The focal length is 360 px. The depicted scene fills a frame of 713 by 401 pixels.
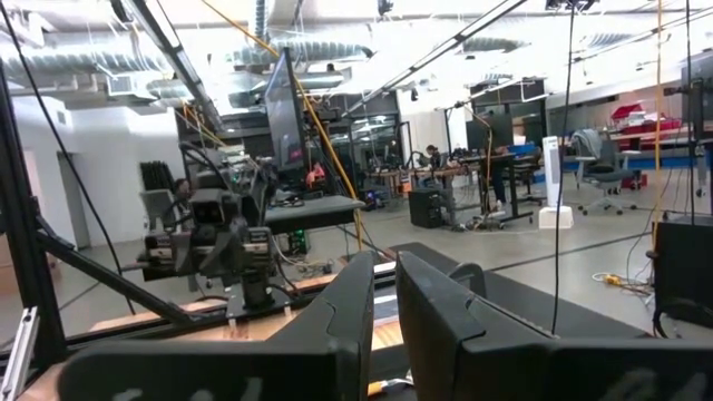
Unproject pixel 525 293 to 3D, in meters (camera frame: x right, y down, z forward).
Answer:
(1.180, 0.631, 2.480)

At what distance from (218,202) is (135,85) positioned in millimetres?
4579

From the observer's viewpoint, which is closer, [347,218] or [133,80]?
[347,218]

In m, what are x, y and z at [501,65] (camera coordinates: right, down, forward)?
(2.170, -2.026, 5.286)

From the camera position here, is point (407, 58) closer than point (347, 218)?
No

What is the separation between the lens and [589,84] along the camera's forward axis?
5.136m

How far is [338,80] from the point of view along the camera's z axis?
5.027 meters

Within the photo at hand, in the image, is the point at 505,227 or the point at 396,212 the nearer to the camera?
the point at 505,227

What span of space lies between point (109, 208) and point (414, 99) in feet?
14.355

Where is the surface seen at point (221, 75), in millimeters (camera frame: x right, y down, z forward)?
(-1774, -1688, 4756)

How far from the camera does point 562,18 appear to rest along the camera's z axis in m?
4.933

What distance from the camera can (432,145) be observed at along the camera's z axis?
520.5cm

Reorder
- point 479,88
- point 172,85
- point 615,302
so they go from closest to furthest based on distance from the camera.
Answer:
point 615,302, point 172,85, point 479,88

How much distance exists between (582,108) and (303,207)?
557.8 cm

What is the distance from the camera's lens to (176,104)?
4.708 m

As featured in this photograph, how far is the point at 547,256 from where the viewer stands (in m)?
3.137

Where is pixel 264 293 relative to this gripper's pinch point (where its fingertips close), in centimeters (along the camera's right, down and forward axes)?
(-19.3, 16.6, 61.7)

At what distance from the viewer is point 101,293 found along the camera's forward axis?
331.0 centimetres

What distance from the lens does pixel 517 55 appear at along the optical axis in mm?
5245

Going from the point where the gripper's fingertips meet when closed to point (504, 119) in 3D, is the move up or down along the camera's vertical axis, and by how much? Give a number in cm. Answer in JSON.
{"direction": "up", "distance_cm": 99.4}

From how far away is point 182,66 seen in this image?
11.564 feet

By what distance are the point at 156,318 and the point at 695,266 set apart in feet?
7.328

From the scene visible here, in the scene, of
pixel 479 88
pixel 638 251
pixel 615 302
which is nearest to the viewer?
pixel 615 302

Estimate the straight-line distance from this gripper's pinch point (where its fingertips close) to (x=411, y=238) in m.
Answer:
4.163

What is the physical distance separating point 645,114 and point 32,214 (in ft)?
20.737

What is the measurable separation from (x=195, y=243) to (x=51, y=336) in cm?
35.5

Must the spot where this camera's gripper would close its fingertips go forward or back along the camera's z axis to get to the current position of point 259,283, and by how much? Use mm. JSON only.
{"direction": "forward", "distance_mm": 612}
